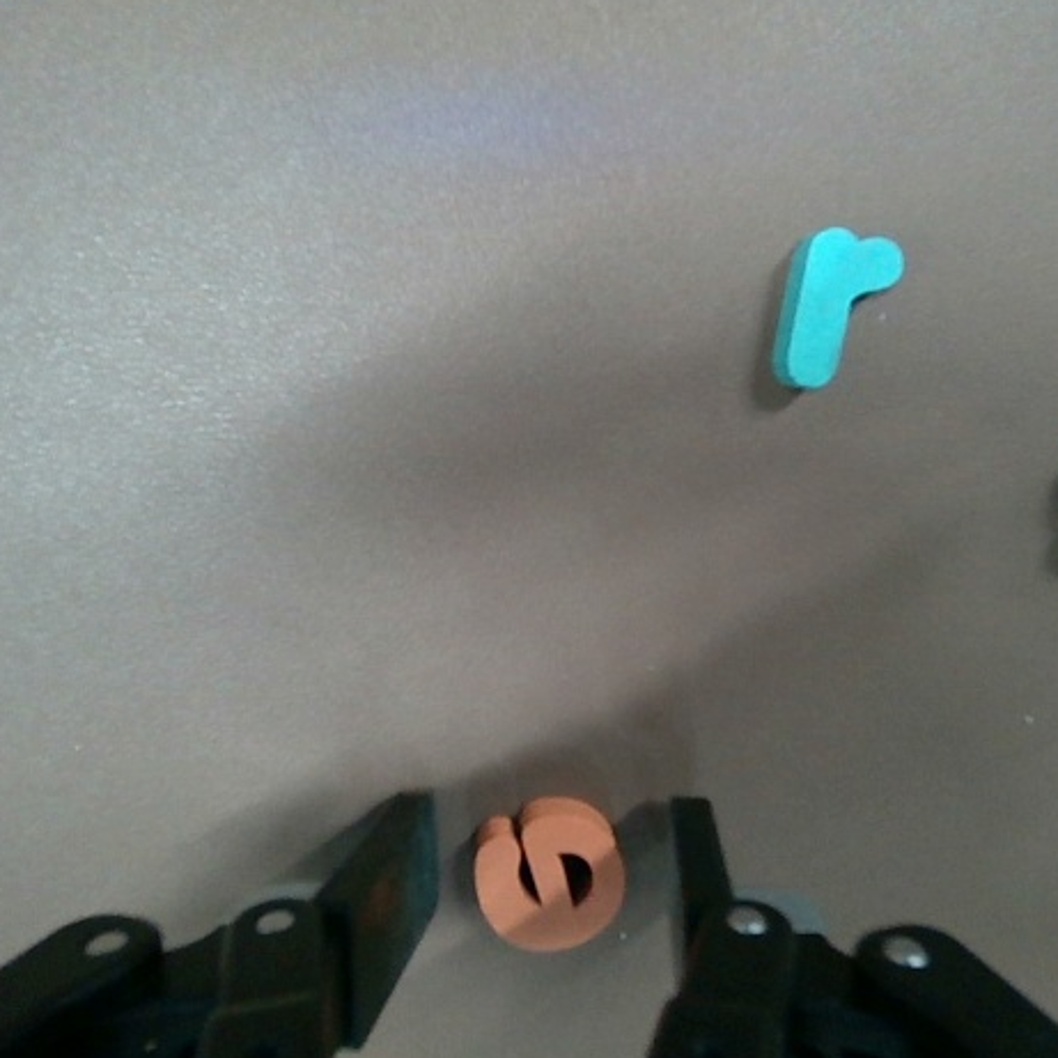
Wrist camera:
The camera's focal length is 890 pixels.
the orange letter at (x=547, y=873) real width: 26 mm
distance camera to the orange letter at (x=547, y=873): 151 mm
